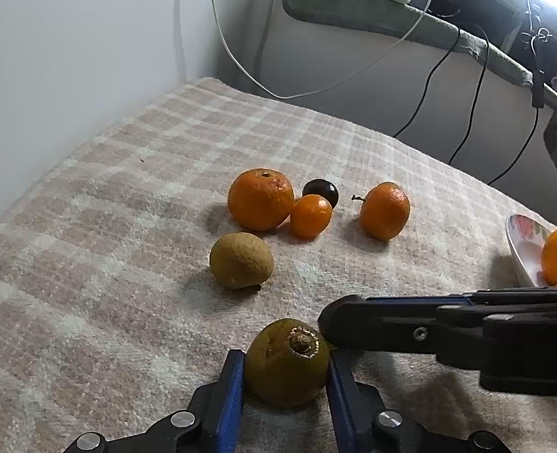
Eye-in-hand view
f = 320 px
Operator: Point 268,411 is how far from point 123,418 (metres)? Answer in JSON.
Robot: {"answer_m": 0.057}
Operator: Point 362,217 is how far from point 256,118 (metres)? Answer in JSON.
Robot: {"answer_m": 0.179}
Operator: Point 94,177 is how far from point 355,175 (metres)? Answer in JSON.
Robot: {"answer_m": 0.212}
Operator: Distance of point 268,411 from camera < 0.07 m? Answer in JSON.
Robot: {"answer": false}
